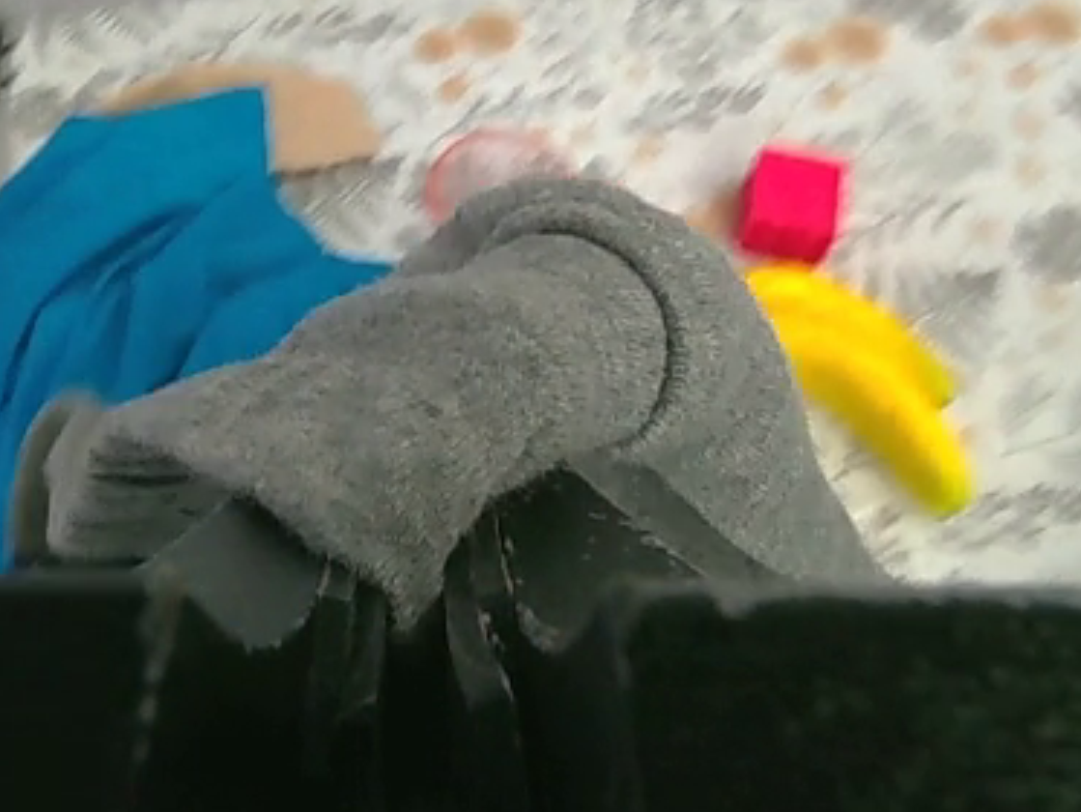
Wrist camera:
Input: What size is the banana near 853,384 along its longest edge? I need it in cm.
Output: approx. 12.8 centimeters
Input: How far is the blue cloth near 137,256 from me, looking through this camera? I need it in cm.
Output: approx. 60.8 centimeters
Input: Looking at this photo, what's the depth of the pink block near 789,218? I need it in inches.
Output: approx. 26.5 inches
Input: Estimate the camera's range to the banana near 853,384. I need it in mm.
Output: approx. 618 millimeters
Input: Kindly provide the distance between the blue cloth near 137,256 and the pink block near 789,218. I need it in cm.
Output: approx. 37.5 centimeters
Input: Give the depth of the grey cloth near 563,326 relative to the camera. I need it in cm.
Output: approx. 10.9 centimeters
